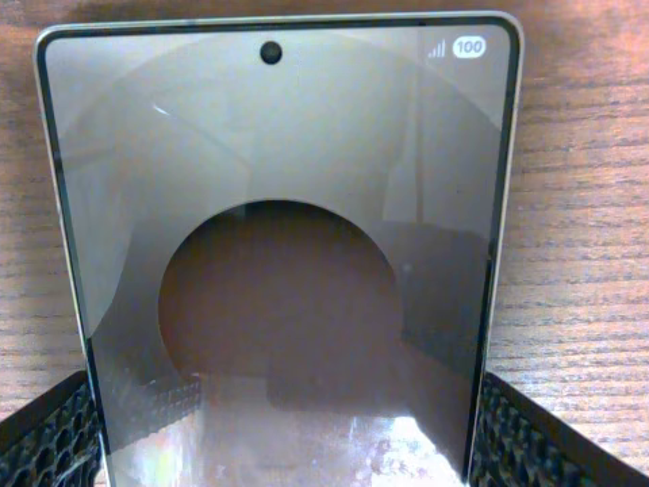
Determine the lateral and vertical displacement of the end effector required to align it with the phone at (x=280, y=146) in the gripper's own frame.
[A] left 0.0 cm / up 5.5 cm
[B] left 0.0 cm / down 5.5 cm
A
How far from the camera would you say the phone is?
[A] 24.9 cm
[B] 13.4 cm
[C] 7.2 cm
C
